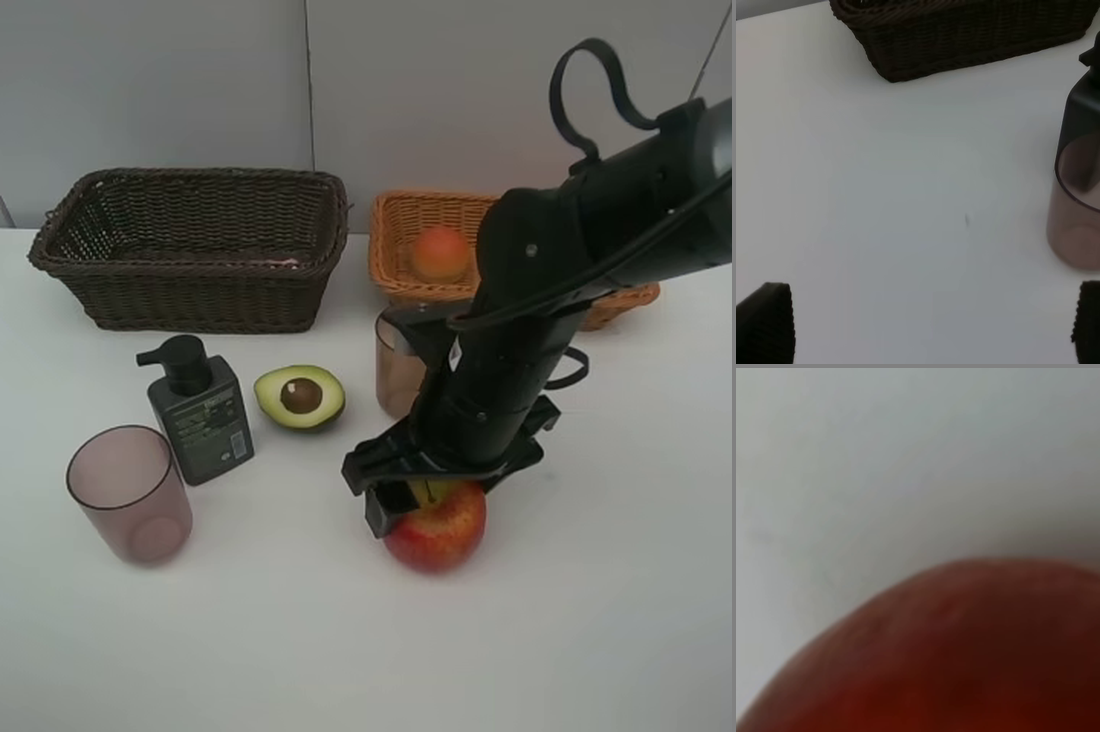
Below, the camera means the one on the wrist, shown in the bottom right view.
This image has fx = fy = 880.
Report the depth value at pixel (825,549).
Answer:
0.165 m
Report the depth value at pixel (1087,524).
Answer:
0.153 m
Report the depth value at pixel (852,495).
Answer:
0.161 m
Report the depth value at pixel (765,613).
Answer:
0.172 m
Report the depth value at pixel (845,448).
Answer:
0.159 m
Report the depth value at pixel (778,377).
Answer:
0.158 m
